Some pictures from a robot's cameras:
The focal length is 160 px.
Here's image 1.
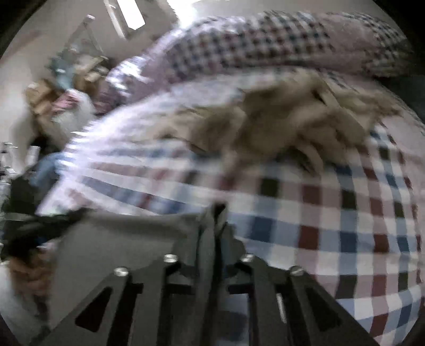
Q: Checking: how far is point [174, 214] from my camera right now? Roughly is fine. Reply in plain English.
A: The range from the camera to point [174, 214] is 17 centimeters.
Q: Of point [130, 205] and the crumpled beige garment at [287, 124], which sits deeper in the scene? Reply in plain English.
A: Looking at point [130, 205] and the crumpled beige garment at [287, 124], the one further back is point [130, 205].
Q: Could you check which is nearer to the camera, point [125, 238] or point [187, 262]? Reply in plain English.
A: Comparing point [125, 238] and point [187, 262], the smaller distance from the camera belongs to point [187, 262].
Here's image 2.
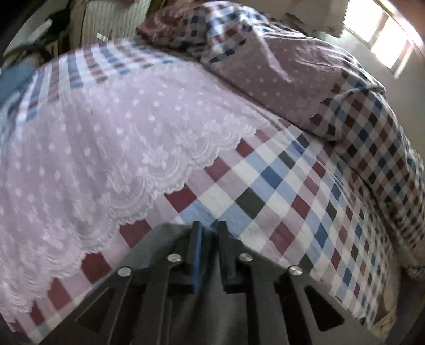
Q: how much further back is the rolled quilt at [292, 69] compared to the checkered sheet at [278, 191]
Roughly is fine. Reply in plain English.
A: Along the optical axis, the rolled quilt at [292, 69] is offset behind the checkered sheet at [278, 191] by 7 centimeters.
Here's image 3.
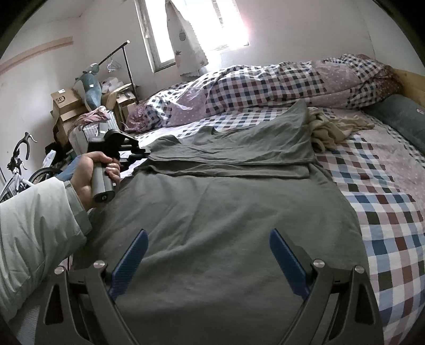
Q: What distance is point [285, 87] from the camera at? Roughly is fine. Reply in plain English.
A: The depth of point [285, 87] is 65 centimeters.
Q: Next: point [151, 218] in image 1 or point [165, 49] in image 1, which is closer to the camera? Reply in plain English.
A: Between point [151, 218] in image 1 and point [165, 49] in image 1, the one that comes first in depth is point [151, 218] in image 1.
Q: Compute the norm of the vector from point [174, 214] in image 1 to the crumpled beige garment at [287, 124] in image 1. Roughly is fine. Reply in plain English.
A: The 3D distance between point [174, 214] in image 1 and the crumpled beige garment at [287, 124] in image 1 comes to 16 centimeters.
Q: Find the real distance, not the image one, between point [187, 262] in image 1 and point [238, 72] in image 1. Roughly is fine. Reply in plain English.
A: Between point [187, 262] in image 1 and point [238, 72] in image 1, the distance is 59 centimeters.
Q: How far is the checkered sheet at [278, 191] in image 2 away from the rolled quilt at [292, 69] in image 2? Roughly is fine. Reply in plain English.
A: The estimated distance from the rolled quilt at [292, 69] in image 2 to the checkered sheet at [278, 191] in image 2 is 27 centimeters.
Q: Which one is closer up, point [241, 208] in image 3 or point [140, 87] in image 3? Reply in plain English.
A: Measured from the camera, the closer of point [241, 208] in image 3 and point [140, 87] in image 3 is point [241, 208] in image 3.
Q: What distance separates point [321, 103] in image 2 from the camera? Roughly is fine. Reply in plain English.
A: From the look of it, point [321, 103] in image 2 is 24 centimeters from the camera.
